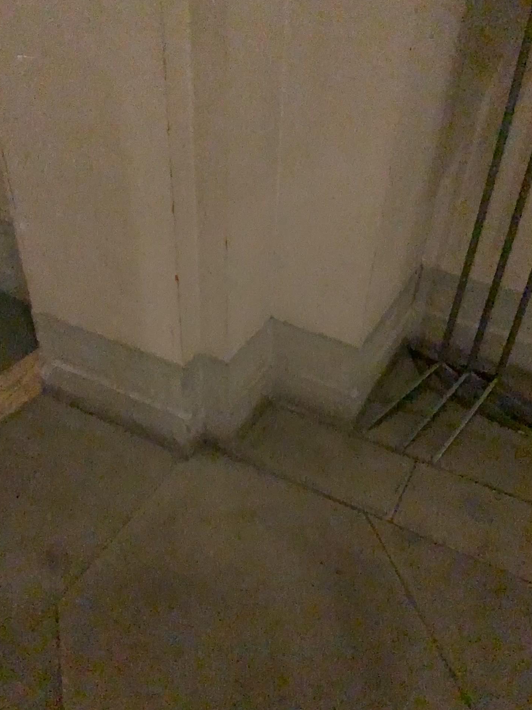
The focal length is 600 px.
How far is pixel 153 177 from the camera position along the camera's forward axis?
135cm

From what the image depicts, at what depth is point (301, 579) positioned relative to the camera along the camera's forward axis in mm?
1528

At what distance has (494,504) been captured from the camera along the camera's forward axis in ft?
5.70

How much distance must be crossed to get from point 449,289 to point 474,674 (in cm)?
126

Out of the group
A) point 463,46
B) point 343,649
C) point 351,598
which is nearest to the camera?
point 343,649

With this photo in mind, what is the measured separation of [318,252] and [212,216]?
13.7 inches

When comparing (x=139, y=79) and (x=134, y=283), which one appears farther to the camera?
(x=134, y=283)

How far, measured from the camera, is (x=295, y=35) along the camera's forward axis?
133cm

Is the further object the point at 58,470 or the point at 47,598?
the point at 58,470

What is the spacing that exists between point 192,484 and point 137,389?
33cm

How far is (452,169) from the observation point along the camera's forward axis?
1924 mm

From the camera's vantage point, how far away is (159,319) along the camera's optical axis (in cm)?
161

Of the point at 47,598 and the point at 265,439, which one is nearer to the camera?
the point at 47,598

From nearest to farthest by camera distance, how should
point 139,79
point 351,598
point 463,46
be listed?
1. point 139,79
2. point 351,598
3. point 463,46

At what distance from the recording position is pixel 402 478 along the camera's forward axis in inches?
71.0

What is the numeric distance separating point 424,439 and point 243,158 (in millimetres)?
1080

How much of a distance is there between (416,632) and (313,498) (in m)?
0.45

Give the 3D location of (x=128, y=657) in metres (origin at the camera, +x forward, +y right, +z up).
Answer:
(1.35, -0.31, -0.68)

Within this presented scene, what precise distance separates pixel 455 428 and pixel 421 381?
0.74 ft

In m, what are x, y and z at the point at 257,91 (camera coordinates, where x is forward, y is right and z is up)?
(1.38, -0.02, 0.61)

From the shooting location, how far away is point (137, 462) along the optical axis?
1.83m

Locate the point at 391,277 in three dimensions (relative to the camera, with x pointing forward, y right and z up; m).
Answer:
(1.85, 0.39, 0.24)

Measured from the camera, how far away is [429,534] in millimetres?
1645
